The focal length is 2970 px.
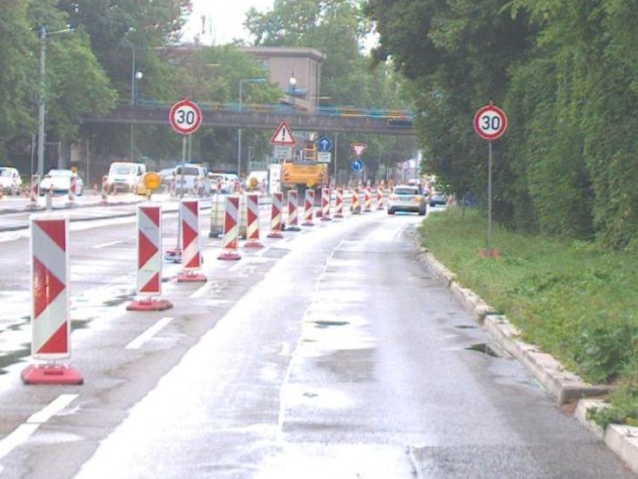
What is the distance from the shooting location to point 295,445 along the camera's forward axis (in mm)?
17386

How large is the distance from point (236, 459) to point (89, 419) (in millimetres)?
2102

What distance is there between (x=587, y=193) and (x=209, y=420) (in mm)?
38777

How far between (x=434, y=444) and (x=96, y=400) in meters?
3.75

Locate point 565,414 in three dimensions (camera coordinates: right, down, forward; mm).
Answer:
(1678, 1180, 20121)

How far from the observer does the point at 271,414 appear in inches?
766

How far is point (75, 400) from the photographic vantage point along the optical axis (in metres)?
20.3

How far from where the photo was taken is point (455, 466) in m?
16.6

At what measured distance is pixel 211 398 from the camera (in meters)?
21.1

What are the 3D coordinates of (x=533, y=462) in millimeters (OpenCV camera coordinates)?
(1197, 1236, 16522)

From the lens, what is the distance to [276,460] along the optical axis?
16810 mm

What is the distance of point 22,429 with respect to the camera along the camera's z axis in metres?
18.1

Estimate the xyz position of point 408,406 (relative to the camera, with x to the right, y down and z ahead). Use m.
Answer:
(0.62, 1.15, 20.54)

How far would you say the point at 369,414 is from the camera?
775 inches

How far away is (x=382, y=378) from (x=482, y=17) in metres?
49.6

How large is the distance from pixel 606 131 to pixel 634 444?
4237 centimetres

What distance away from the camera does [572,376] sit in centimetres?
2248
